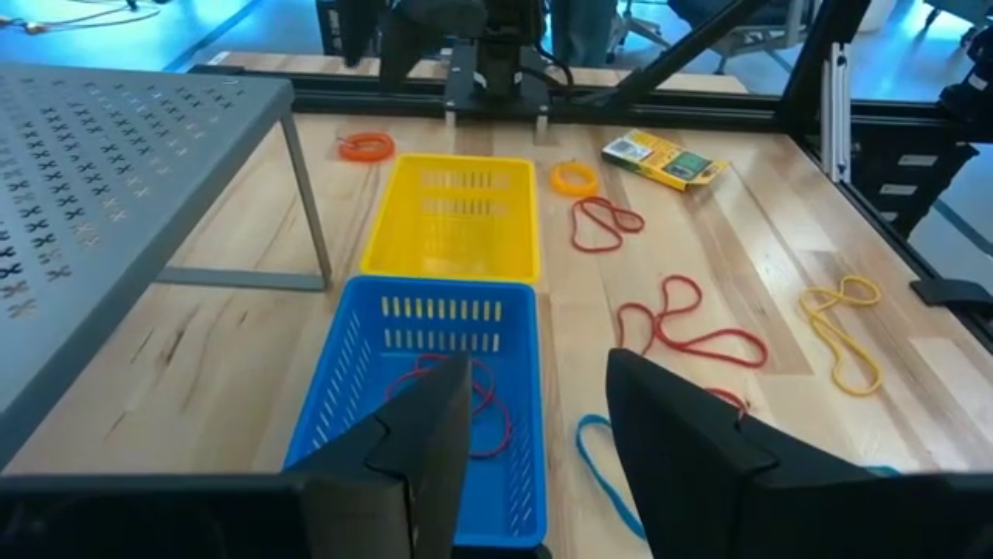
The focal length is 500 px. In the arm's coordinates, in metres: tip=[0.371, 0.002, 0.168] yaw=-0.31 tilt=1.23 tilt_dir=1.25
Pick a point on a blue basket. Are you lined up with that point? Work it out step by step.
Blue basket: at (508, 488)
Going straight down, the gripper lands: below the image
Offset right in the image ≈ -0.002 m
Offset up in the image ≈ 0.065 m
Image right, in the arm's axes = (cos(yaw), sin(yaw)) = (cos(-0.31), sin(-0.31)) = (0.952, -0.305)
Image up, in the arm's axes = (-sin(yaw), cos(yaw)) = (0.305, 0.952)
Move = offset right × image right + offset up × image up = -0.002 × (0.952, -0.305) + 0.065 × (0.305, 0.952) = (0.018, 0.062) m
Target = tip + move = (0.371, 0.002) + (0.018, 0.062) = (0.389, 0.064) m
Length of the move = √(0.018² + 0.062²) = 0.065 m
Lined up (within 0.02 m)? 0.065 ≥ 0.02, so no
